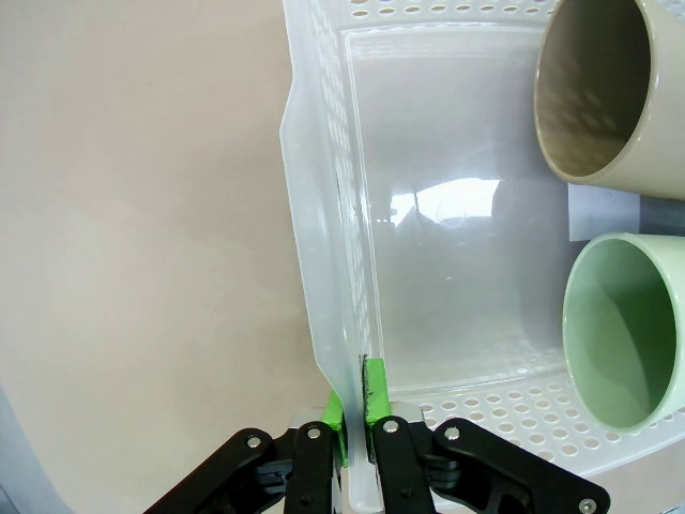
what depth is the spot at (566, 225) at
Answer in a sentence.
The camera sees the spot at (566, 225) at a depth of 7.1 inches.
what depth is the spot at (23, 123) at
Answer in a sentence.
The camera sees the spot at (23, 123) at a depth of 8.1 inches.
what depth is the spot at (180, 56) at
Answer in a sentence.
The camera sees the spot at (180, 56) at a depth of 7.3 inches.
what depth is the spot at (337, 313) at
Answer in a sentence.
The camera sees the spot at (337, 313) at a depth of 4.5 inches.
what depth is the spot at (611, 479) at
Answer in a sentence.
The camera sees the spot at (611, 479) at a depth of 8.5 inches.
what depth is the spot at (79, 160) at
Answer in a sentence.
The camera sees the spot at (79, 160) at a depth of 8.2 inches.
